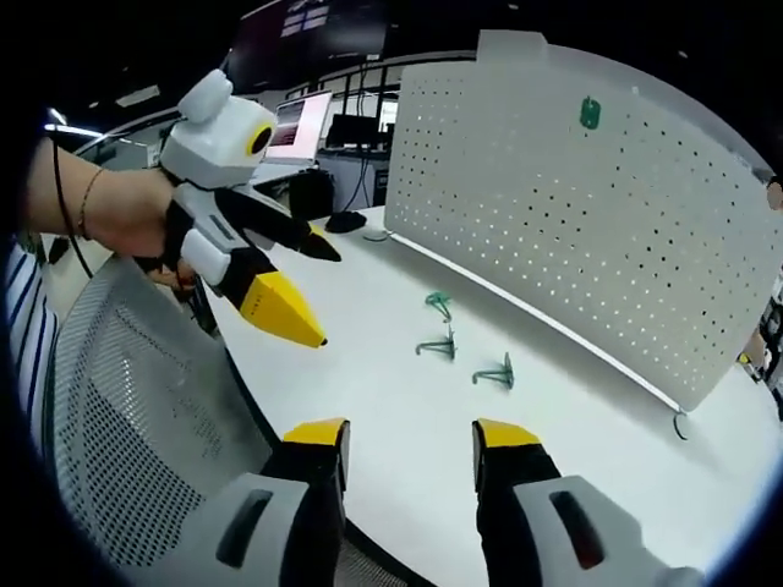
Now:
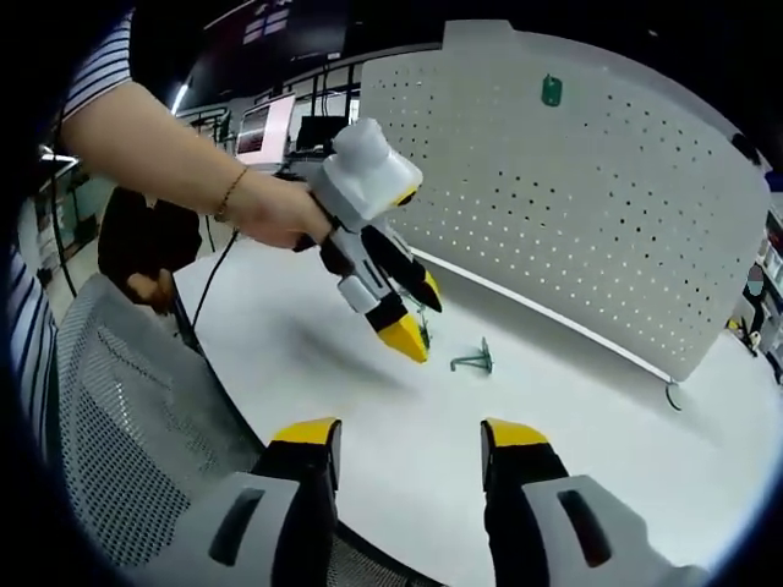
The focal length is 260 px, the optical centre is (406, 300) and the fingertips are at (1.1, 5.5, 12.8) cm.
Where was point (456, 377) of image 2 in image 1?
[477, 389]
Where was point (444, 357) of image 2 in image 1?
[467, 369]
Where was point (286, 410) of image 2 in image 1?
[303, 409]
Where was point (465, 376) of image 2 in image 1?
[486, 389]
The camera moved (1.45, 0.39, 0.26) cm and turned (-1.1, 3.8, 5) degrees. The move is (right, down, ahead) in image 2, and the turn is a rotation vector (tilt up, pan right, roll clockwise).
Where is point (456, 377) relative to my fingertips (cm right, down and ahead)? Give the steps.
In image 1: (477, 389)
Lens distortion: too large to triangulate
Depth: about 25.6 cm
Right of the camera: about 5.2 cm
Down from the camera: about 8.0 cm
From the fingertips = (right, down, depth) - fingertips = (5.2, 8.0, 25.6) - (1.1, 5.5, 12.8) = (4.1, 2.5, 12.8) cm
Would the fingertips close on that exact spot? no
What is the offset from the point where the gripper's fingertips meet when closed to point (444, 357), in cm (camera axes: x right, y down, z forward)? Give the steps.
In image 1: (467, 369)
Lens distortion: too large to triangulate
Depth: about 27.7 cm
Right of the camera: about 4.1 cm
Down from the camera: about 6.3 cm
From the fingertips = (right, down, depth) - fingertips = (4.1, 6.3, 27.7) - (1.1, 5.5, 12.8) = (3.0, 0.8, 14.9) cm
Would the fingertips close on that exact spot? no
